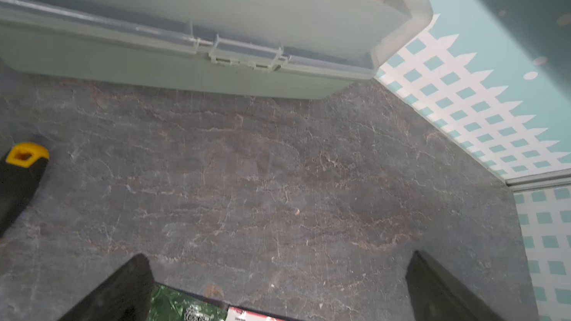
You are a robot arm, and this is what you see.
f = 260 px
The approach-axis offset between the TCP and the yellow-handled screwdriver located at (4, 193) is nine centimetres.
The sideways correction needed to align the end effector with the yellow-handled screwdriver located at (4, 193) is twenty-one centimetres left.
